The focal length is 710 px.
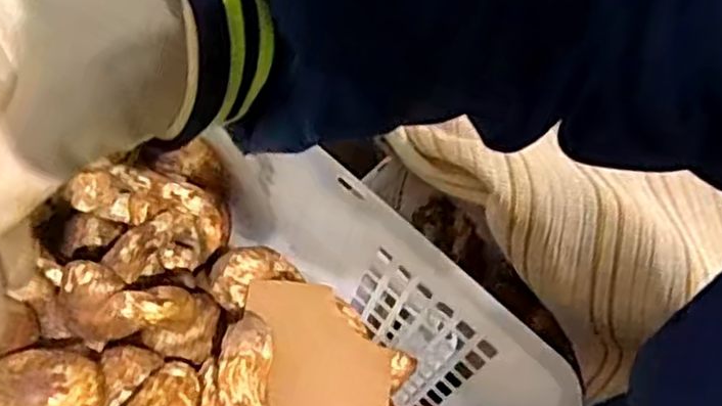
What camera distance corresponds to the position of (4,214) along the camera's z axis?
0.627 feet

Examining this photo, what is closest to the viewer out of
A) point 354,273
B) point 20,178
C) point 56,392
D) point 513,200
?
point 20,178

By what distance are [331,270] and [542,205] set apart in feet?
0.632

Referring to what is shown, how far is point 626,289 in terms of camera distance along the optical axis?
1.913 ft

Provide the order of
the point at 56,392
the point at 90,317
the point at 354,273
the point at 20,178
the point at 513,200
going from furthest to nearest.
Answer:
the point at 513,200 → the point at 354,273 → the point at 90,317 → the point at 56,392 → the point at 20,178

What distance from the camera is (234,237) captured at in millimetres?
517

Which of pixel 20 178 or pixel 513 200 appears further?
pixel 513 200

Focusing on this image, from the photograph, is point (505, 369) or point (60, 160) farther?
point (505, 369)

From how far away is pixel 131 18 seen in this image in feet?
0.676

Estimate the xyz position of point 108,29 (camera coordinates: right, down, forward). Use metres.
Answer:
(-0.073, -0.051, 0.202)

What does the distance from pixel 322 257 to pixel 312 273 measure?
0.025 metres

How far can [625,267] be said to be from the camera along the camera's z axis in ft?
1.879

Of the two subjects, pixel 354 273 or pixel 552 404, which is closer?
pixel 552 404

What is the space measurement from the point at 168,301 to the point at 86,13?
21.5 centimetres

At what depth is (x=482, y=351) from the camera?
15.30 inches

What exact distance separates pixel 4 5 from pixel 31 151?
41 mm

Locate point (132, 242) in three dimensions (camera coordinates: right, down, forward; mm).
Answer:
(-136, 23, 410)

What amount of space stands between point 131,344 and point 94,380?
1.68 inches

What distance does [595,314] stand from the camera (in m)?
0.602

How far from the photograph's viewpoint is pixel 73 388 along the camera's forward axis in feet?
1.144

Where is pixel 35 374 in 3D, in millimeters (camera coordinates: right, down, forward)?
(-168, 89, 344)

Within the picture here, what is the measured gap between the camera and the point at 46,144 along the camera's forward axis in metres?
0.190

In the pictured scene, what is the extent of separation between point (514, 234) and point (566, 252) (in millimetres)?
39
